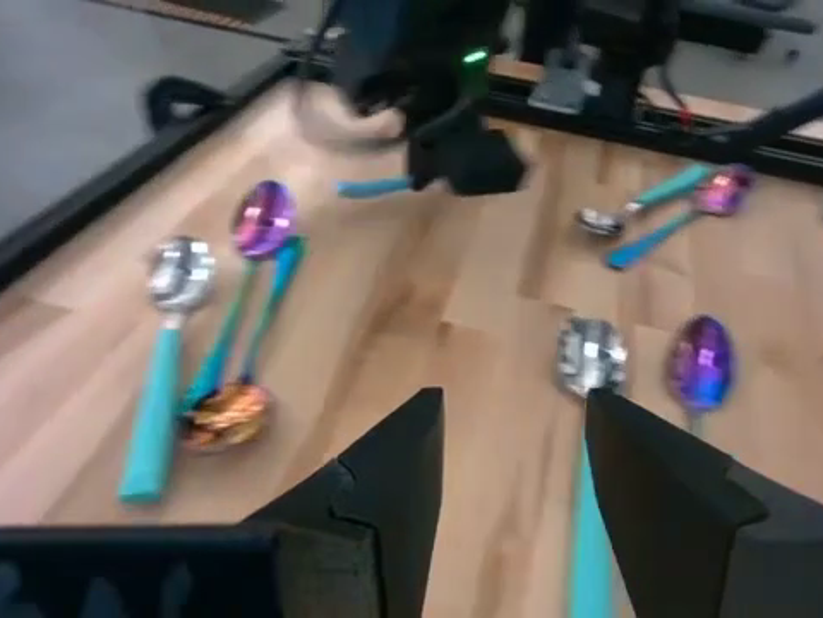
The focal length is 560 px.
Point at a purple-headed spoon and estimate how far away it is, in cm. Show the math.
Position in the image: (702, 359)
Edge pixels: (668, 359), (729, 387)
Apparent span = sqrt((729 - 668)^2 + (387 - 359)^2) = 67 px
Physical span ≈ 4.1 cm
Depth = focal length * physical span / apparent span = 560 * 4.1 / 67 = 34.3 cm
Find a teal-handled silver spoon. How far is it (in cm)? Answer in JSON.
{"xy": [162, 351], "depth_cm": 32.2}
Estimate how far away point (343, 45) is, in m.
0.340
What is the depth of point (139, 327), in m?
0.349
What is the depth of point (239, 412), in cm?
29.4
